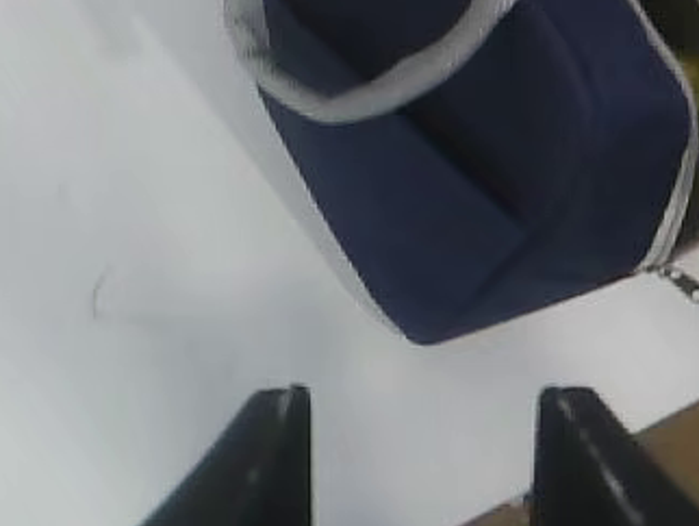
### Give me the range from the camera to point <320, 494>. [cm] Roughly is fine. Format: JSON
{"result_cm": 46}

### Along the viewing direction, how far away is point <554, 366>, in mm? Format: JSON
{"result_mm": 504}

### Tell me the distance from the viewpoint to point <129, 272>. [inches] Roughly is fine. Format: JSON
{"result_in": 18}

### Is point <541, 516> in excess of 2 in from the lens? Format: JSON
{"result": true}

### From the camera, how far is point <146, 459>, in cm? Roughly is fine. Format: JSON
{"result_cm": 45}

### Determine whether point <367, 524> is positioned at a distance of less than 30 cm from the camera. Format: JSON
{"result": false}

